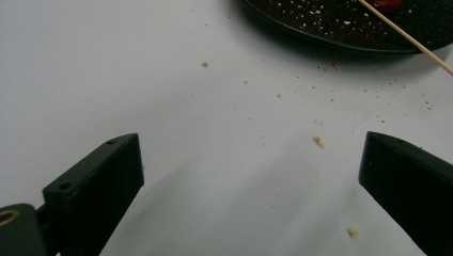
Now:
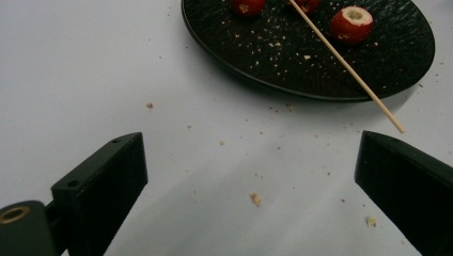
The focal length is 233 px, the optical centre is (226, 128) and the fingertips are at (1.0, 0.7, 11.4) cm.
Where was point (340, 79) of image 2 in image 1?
[383, 38]
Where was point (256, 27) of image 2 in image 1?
out of view
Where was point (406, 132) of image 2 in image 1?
[449, 87]
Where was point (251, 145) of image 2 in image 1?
[306, 98]
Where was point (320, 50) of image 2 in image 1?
[358, 18]
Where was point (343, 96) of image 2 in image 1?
[392, 49]
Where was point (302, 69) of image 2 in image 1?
[345, 32]
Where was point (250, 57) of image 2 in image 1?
[296, 20]
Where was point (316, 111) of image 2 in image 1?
[361, 70]
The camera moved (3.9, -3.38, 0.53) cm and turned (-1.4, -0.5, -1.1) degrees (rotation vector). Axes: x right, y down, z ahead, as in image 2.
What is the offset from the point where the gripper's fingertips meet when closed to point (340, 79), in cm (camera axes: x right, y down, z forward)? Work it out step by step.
Match in image 1: (383, 38)
Lens distortion: small
With the camera's turn undone = (383, 38) rotated by (1.4, 0.5, 1.1) degrees = (389, 34)
Parallax in x = 389 - 340 = 49 px
Pixels from centre = 389 - 226 = 163 px
Depth = (focal length * move right - pixels from centre * move ahead) / parallax = (233 * 3.9 - 163 * 0.53) / 49 = (908.7 - 86.39) / 49 = 822.31 / 49 = 16.8 cm
Right of the camera = (x - centre x) * depth / focal length = (340 - 226) * 16.8 / 233 = 8.2 cm
Down from the camera = (y - centre y) * depth / focal length = (79 - 128) * 16.8 / 233 = -3.5 cm
From the fingertips = (right, down, depth) - fingertips = (8.2, -3.5, 16.8) - (1.0, 0.7, 11.4) = (7.2, -4.2, 5.4) cm
If I closed now, would that point be between the fingertips? no
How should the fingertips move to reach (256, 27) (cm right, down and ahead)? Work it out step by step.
Match in image 1: out of view, so can't triangulate
Estimated depth: about 19.6 cm
Right of the camera = (x - centre x) * depth / focal length = (256 - 226) * 19.6 / 233 = 2.5 cm
Down from the camera = (y - centre y) * depth / focal length = (27 - 128) * 19.6 / 233 = -8.5 cm
From the fingertips = (right, down, depth) - fingertips = (2.5, -8.5, 19.6) - (1.0, 0.7, 11.4) = (1.5, -9.2, 8.2) cm
If I closed now, would that point be between the fingertips? no
